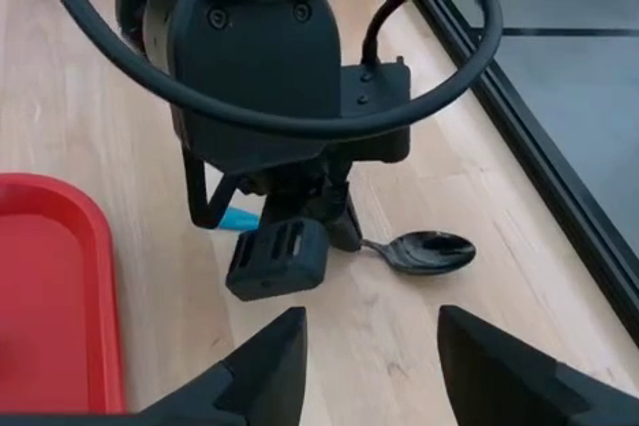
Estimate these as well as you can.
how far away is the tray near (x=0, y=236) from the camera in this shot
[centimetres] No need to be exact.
29

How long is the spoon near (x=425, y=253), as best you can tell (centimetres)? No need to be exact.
7

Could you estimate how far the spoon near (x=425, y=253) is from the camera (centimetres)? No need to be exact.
33

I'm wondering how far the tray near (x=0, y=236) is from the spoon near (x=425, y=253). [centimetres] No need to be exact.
29

